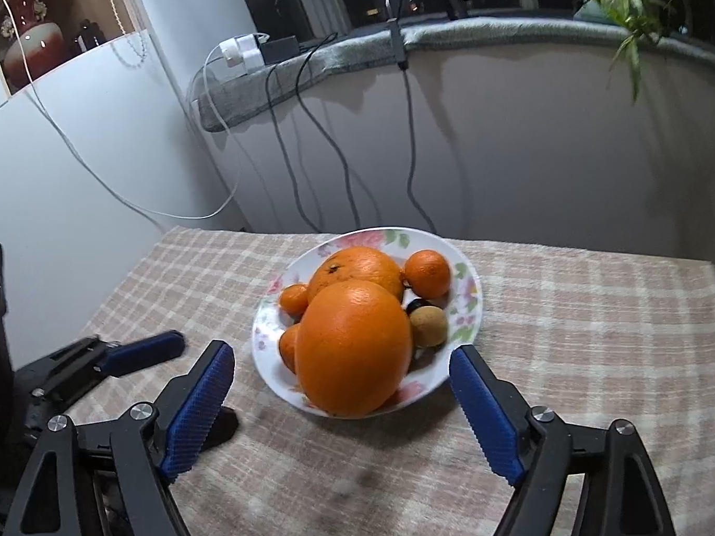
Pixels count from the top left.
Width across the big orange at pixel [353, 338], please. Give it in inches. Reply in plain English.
The true width of the big orange at pixel [353, 338] is 2.4 inches.
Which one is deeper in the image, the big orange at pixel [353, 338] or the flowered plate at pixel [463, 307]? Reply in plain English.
Comparing how far the flowered plate at pixel [463, 307] and the big orange at pixel [353, 338] are from the camera, the farther is the flowered plate.
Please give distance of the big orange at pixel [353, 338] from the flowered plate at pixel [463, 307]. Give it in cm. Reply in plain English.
Between the big orange at pixel [353, 338] and the flowered plate at pixel [463, 307], the distance is 10.1 centimeters.
